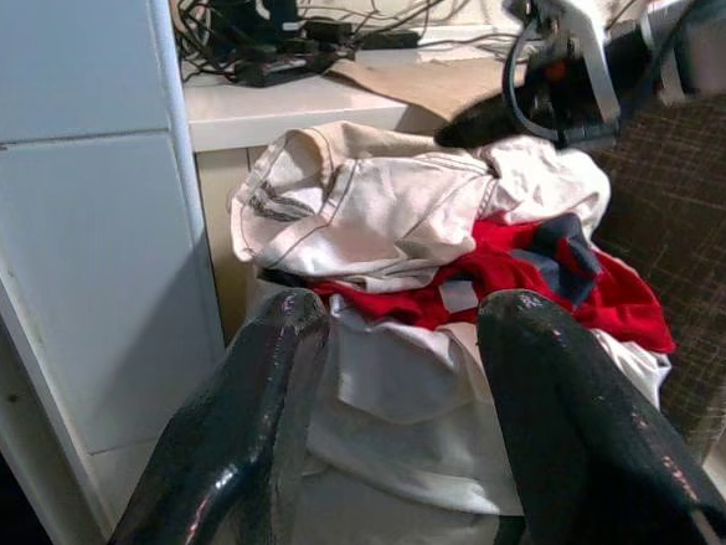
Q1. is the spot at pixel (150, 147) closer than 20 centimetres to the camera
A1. no

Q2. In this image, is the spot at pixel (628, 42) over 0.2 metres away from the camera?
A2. yes

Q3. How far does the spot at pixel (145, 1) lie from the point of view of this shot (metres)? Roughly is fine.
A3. The depth of the spot at pixel (145, 1) is 0.30 metres.

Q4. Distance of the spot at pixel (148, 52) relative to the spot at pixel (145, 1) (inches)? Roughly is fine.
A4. The 3D distance between the spot at pixel (145, 1) and the spot at pixel (148, 52) comes to 1 inch.

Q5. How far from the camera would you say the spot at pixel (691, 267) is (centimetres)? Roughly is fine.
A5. The distance from the camera to the spot at pixel (691, 267) is 51 centimetres.

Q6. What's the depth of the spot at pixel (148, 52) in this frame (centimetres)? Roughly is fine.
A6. The distance between the lens and the spot at pixel (148, 52) is 31 centimetres.

